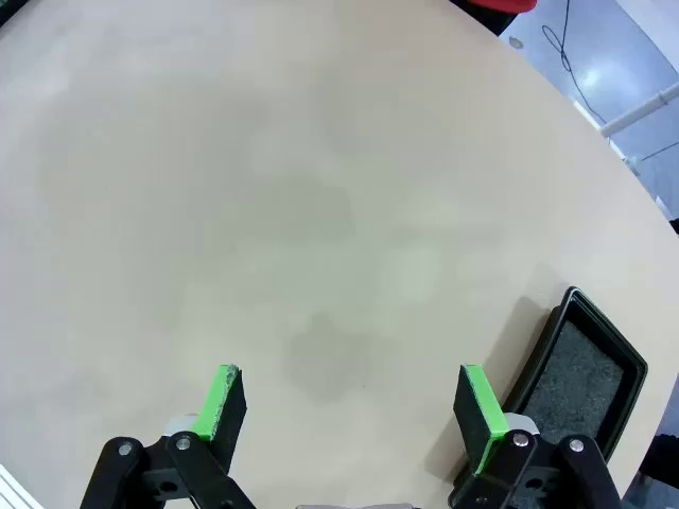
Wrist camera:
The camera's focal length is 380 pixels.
- Verify: the spot at column 586, row 265 has smaller depth from the camera than the spot at column 205, row 274. Write 1 for yes and 0 for no.
= 0
- Verify: the spot at column 429, row 457 has smaller depth from the camera than the spot at column 474, row 135. Write 1 for yes and 0 for no.
= 1
- Distance of the shallow black tray at column 594, row 366 from the lens? [centimeters] Digits only.
= 27.0
- Checking: how far is the spot at column 352, row 183 from my camera right now? [centimeters] Digits only.
= 26.7
- Along the viewing direction, how far away is the spot at column 480, row 145? [centimeters] Digits only.
= 29.1
